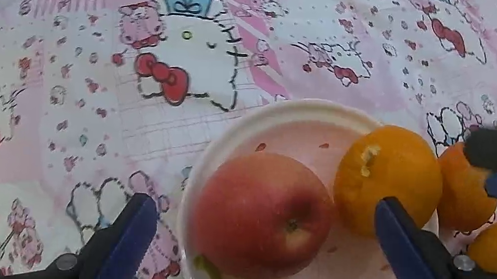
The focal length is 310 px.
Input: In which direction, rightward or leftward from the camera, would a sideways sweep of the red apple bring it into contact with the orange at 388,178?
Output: rightward
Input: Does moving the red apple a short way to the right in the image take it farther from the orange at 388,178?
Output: no
